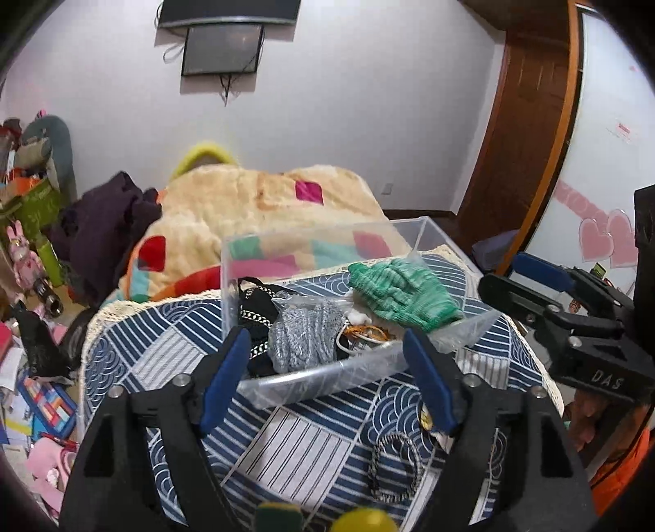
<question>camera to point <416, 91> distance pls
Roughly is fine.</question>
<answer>137 cm</answer>
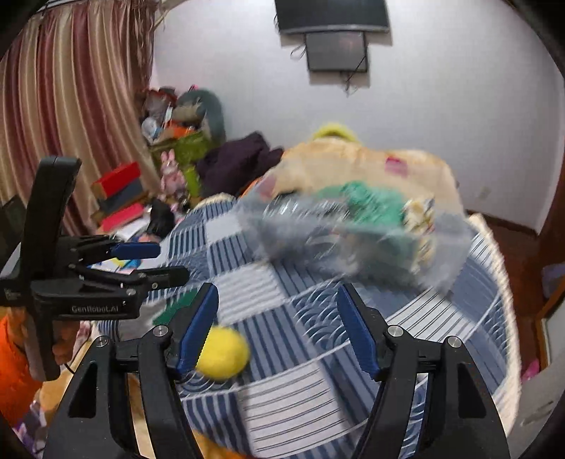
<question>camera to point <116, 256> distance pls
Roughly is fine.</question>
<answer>18 cm</answer>
